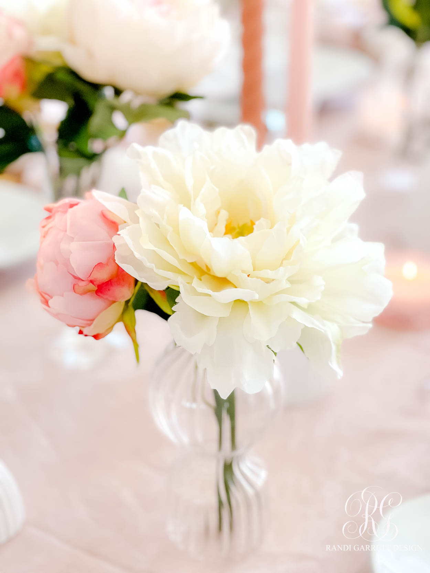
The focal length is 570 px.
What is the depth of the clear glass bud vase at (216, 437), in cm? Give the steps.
Edges: (171, 344), (241, 555)
Real size ~ 15.3 cm
Size in the image = sqrt((241 - 171)**2 + (555 - 344)**2) = 222 px
Distance = focal length * real size / size in the image = 570 * 15.3 / 222 = 39.3 cm
